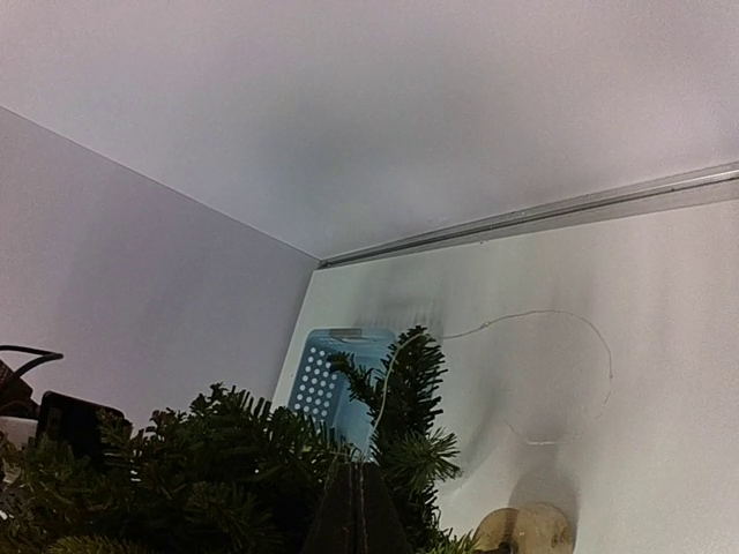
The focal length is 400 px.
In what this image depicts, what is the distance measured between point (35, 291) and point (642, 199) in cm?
93.6

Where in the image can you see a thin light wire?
(561, 312)

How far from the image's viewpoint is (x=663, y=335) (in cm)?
26.7

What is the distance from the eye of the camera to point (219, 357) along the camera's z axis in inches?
30.41

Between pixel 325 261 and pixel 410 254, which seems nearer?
pixel 410 254

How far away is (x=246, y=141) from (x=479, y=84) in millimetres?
330

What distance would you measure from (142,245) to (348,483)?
0.761 m

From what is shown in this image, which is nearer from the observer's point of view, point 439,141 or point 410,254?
point 439,141

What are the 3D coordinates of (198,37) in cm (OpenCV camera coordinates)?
(-16.9, -24.9, 33.7)

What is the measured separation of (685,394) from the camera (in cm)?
23.3

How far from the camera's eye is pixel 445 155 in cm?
43.1

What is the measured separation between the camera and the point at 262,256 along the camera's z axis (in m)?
0.845

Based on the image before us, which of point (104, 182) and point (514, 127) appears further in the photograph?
point (104, 182)

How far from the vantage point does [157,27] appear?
32.6 centimetres

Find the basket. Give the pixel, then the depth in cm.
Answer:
(323, 381), 59.8 cm

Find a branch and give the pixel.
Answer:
[410,392]

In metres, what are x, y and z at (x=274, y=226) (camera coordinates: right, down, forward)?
(-0.178, -0.104, 0.798)

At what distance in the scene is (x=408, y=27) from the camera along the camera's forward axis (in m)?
0.279

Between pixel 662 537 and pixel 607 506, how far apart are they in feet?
0.188

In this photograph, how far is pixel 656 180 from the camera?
327mm
